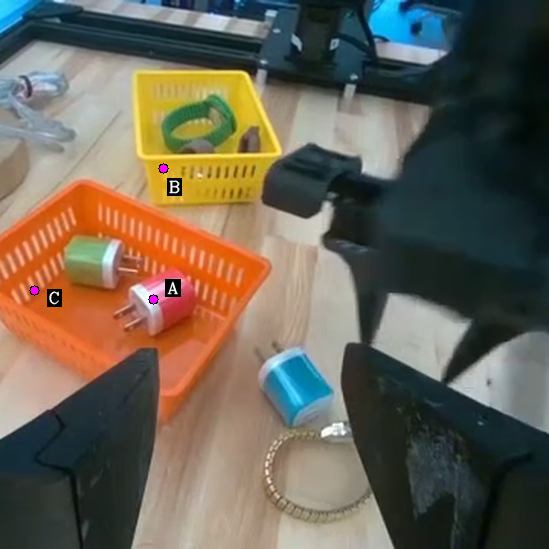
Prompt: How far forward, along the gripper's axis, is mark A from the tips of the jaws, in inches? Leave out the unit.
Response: 7.4

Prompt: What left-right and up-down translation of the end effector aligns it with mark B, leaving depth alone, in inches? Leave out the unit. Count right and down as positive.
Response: [-1.9, -0.2]

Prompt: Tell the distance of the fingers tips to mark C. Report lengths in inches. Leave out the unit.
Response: 10.3

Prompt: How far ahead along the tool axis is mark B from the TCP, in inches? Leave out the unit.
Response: 11.8

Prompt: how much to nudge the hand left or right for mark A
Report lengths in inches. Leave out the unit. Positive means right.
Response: -1.9

